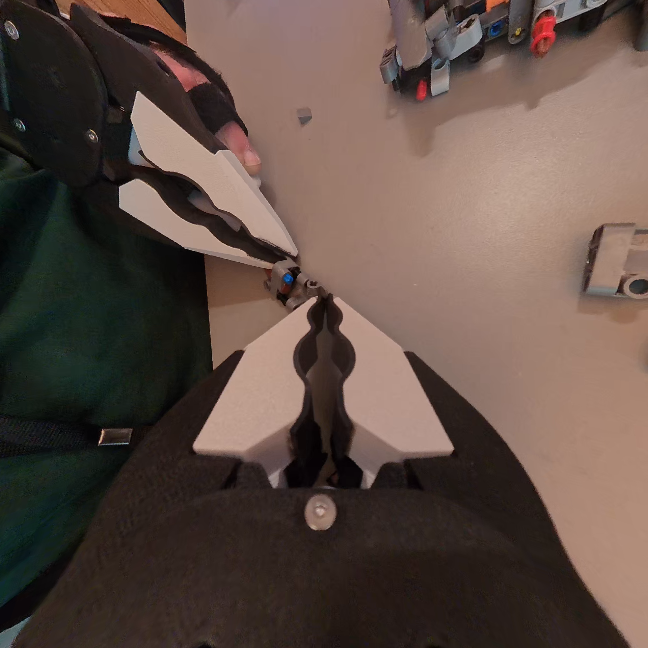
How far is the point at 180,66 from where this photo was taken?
0.152 metres

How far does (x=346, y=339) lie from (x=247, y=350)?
0.035 metres

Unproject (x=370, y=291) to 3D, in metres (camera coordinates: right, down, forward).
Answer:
(0.025, -0.017, 0.145)

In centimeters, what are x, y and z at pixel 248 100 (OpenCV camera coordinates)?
(-6.5, -19.1, 23.2)

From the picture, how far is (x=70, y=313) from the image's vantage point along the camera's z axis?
16.1cm

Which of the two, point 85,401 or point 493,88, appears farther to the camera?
point 85,401

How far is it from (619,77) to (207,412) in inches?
7.52

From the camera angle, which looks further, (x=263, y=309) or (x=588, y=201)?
(x=263, y=309)

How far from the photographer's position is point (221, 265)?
0.213m

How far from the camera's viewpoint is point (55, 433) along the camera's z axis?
0.466ft

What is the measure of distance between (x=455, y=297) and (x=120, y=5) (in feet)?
2.255

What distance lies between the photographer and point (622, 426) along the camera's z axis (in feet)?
0.295

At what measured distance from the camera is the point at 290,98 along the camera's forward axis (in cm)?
20.5

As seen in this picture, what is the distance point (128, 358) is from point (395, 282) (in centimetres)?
17.1

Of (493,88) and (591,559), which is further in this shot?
(493,88)

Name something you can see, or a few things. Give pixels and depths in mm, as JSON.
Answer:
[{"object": "small grey connector", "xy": [312, 284], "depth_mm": 155}, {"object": "grey block", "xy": [617, 261], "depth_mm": 88}]

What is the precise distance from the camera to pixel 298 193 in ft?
0.605

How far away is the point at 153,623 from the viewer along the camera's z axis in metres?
0.038
